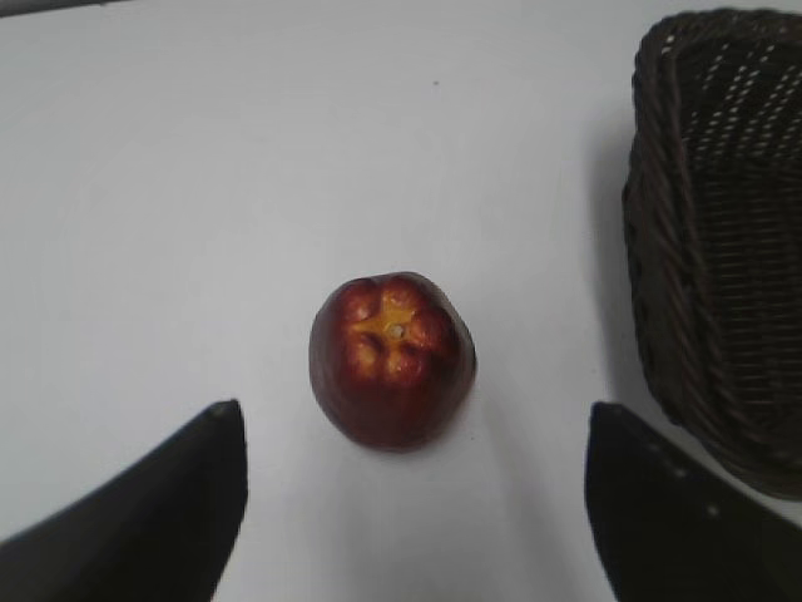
**What is the forward (approach-axis) distance from the jaw tips to the apple near (x=391, y=363) (cm)? Just the number.**
10.2

**How far is the apple near (x=391, y=363) laterally from where the fingertips are (cm)?**
left: 0.6

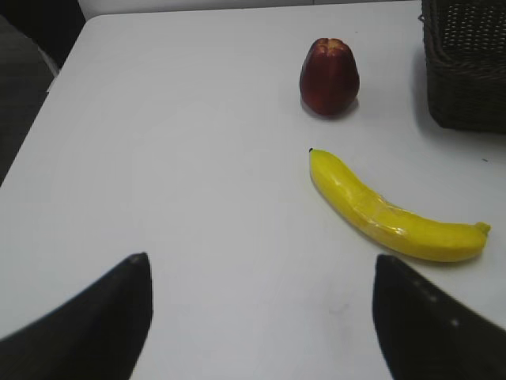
**What is the forward (approach-axis) distance from the jaw tips to the black basket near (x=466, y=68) (cm)? Just the number.**
30.8

**How far is the black basket laterally from where the fingertips are (cm)?**
right: 21.1

